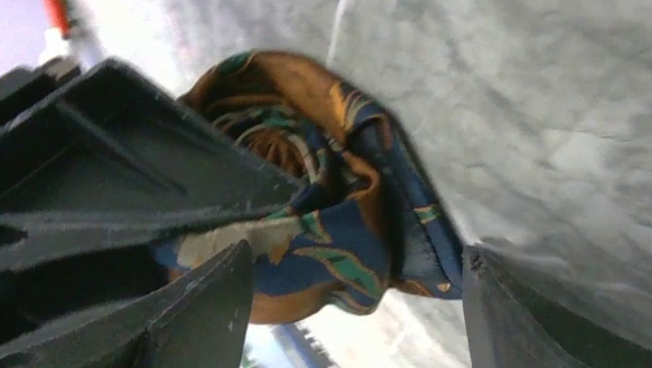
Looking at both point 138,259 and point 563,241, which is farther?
point 138,259

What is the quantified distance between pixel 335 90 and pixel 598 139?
85mm

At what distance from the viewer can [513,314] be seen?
0.093 meters

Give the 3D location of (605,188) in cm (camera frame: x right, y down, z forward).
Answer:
(4.9, 0.1, 9.5)

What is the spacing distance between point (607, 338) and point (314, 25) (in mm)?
118

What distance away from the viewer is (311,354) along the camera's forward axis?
443 mm

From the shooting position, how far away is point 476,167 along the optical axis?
127 millimetres

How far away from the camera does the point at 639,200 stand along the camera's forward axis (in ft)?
0.295

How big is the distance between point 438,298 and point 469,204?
46 millimetres

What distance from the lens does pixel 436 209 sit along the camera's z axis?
149 millimetres

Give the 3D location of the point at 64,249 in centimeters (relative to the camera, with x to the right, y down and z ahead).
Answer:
(-7.2, 1.8, 16.2)

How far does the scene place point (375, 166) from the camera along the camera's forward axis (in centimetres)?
15.8

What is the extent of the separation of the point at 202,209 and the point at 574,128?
0.107 m

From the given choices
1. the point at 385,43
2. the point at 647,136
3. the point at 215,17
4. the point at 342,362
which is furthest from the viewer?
the point at 342,362

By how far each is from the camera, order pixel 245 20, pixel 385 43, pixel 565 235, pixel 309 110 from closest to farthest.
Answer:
pixel 565 235, pixel 385 43, pixel 309 110, pixel 245 20

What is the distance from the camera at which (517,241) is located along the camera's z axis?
0.126m

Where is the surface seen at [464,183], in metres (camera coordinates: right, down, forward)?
(0.034, 0.000, 0.135)

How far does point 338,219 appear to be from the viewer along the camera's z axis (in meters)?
0.153

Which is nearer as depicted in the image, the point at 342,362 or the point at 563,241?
the point at 563,241

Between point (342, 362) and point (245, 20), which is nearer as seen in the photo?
point (245, 20)

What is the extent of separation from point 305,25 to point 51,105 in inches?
3.10

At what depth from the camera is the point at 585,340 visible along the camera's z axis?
0.081 meters

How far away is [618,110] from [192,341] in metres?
0.082
